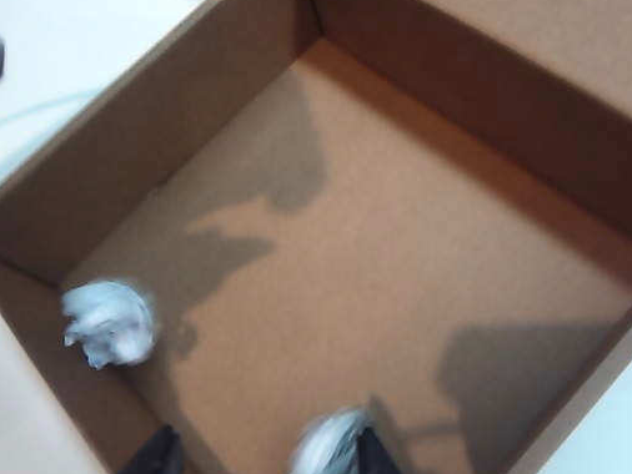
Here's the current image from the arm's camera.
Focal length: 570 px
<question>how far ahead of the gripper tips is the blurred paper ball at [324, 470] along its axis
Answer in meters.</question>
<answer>0.057 meters</answer>
